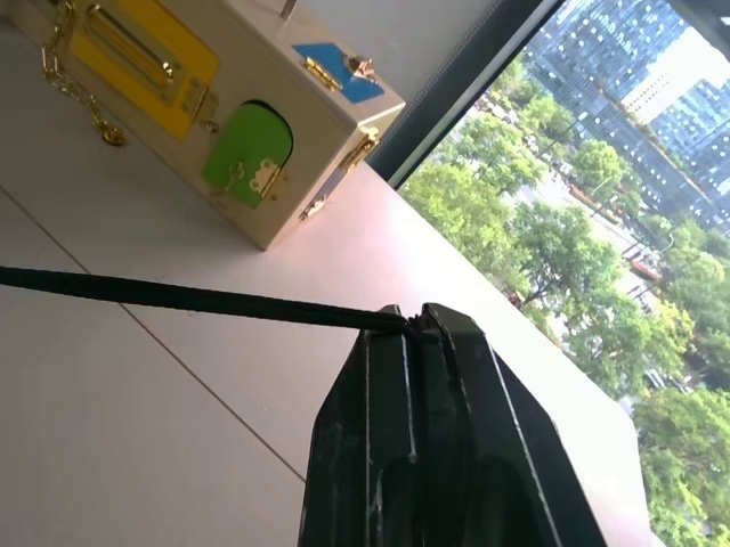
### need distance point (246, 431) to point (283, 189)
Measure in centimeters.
15.9 cm.

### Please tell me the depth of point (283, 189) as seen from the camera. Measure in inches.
12.2 in.

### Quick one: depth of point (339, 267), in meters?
0.392 m.

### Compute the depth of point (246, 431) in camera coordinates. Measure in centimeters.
24.7 cm.

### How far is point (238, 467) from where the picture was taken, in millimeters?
231 mm.

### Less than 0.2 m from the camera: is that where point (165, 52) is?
Nope.

